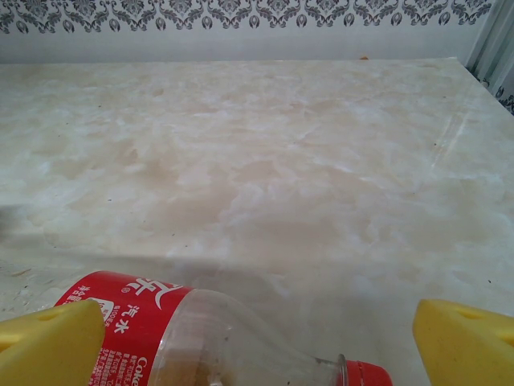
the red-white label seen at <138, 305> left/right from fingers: 4.5cm left
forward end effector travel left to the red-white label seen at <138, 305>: 2.0cm
